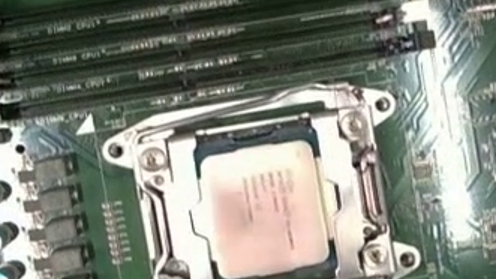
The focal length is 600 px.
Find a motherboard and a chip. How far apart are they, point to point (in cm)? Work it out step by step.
Motherboard: at (78, 176), depth: about 20.4 cm
Chip: at (261, 191), depth: about 20.0 cm
Difference across the image: about 6.3 cm
Depth difference = 20.4 - 20.0 = 0.4 cm
Straight-line distance = sqrt(difference across the image^2 + depth difference^2) = sqrt(6.3^2 + 0.4^2) = 6.3 cm
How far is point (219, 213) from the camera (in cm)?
20.0
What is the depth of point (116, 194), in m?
0.205
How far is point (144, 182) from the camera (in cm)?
20.1
